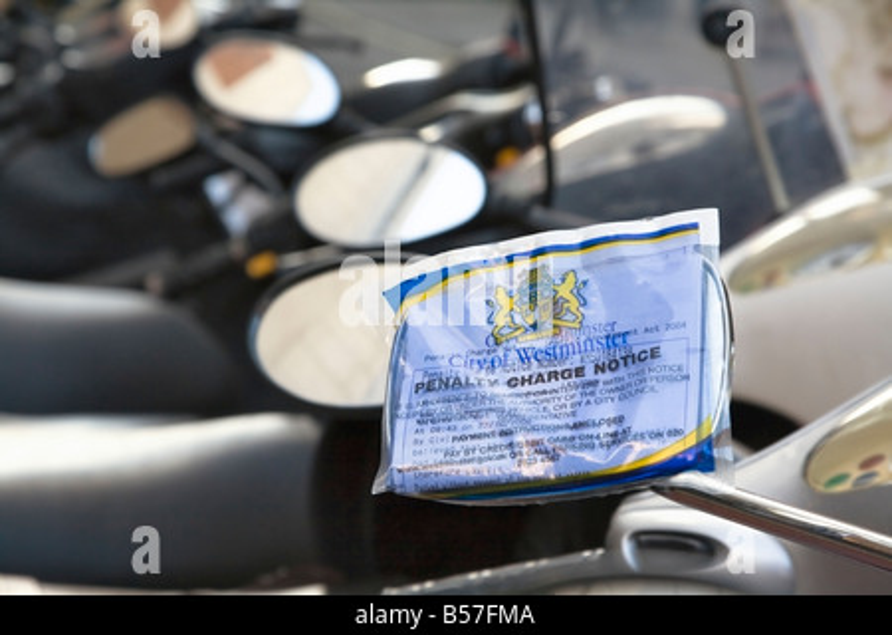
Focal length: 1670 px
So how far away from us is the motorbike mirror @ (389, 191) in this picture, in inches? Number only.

49.1

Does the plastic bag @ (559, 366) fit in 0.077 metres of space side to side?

no

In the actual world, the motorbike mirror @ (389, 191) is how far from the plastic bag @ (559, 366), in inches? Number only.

21.0

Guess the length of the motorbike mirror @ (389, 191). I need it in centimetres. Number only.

14.6

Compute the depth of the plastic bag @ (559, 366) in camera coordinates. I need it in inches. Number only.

29.0

